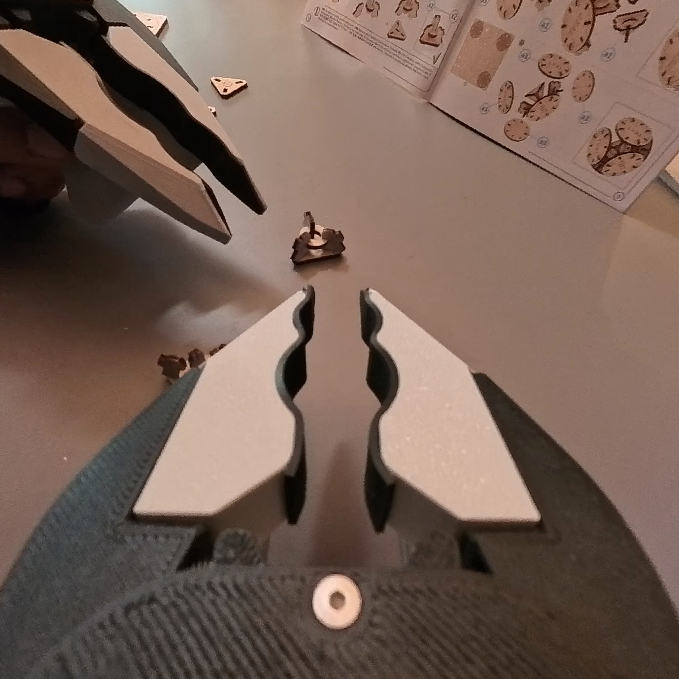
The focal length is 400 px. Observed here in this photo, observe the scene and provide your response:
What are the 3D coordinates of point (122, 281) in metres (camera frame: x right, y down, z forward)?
(-0.115, -0.032, 0.210)

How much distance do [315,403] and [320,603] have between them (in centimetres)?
13.3

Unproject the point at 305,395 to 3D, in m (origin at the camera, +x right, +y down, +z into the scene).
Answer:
(-0.016, 0.025, 0.186)

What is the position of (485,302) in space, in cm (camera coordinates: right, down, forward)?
(8.4, -2.2, 22.5)

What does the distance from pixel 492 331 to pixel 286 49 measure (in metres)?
0.339

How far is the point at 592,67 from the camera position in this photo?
262mm

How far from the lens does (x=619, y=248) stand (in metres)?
0.259

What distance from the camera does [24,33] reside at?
0.142m

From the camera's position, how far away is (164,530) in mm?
63

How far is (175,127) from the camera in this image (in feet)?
0.605

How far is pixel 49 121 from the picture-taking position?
0.141 metres

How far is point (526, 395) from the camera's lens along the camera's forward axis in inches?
7.73

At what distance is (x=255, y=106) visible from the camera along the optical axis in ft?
1.020

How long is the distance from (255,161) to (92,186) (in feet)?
0.421

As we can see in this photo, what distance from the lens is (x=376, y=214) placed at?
25.6cm

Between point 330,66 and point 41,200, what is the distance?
0.272 m
